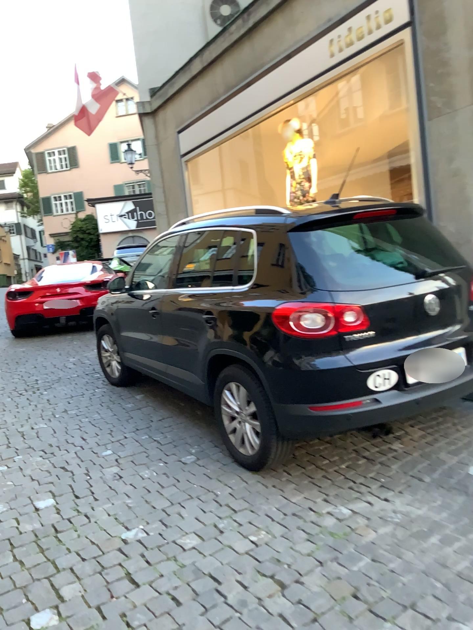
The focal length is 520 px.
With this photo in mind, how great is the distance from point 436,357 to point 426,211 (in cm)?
177

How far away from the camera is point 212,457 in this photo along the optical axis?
3.51 m

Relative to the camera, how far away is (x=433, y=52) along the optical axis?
3.99m

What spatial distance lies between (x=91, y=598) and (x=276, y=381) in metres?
1.37

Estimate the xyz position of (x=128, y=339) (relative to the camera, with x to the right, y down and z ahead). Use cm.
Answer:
(-100, 29, 486)

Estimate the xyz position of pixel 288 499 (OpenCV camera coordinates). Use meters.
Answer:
(0.29, 1.05, 2.87)

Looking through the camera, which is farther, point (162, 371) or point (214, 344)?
point (162, 371)

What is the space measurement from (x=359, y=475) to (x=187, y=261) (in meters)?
1.98

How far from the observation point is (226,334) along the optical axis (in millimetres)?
3322

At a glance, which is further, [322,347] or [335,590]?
[322,347]

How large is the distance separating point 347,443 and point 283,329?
3.80 feet

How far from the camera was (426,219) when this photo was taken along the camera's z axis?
4.32 metres

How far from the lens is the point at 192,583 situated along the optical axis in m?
2.21

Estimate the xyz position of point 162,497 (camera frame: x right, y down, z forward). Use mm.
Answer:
(-418, 1086, 2998)

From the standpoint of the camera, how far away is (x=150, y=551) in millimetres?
2461

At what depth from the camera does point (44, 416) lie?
181 inches

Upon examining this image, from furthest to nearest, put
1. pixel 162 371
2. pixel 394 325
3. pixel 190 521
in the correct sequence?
pixel 162 371
pixel 394 325
pixel 190 521

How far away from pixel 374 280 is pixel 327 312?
318 millimetres

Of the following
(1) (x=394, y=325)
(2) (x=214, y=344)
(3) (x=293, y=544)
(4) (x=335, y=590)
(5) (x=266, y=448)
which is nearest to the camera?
(4) (x=335, y=590)

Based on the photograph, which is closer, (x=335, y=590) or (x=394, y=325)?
(x=335, y=590)

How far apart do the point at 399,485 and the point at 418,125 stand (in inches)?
111

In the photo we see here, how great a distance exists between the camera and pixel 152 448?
12.3 ft

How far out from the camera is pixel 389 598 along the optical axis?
6.71 ft
